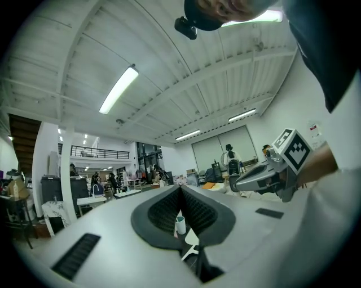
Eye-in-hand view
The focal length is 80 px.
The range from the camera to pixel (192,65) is 1.27m.
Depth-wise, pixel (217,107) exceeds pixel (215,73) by 1.46m.
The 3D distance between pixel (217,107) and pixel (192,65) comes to 1.84m.
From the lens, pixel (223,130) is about 4.54m away.
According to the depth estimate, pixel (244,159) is 3.99m from the camera.
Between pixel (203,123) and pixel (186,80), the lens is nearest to pixel (186,80).
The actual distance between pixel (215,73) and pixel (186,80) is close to 0.60m.
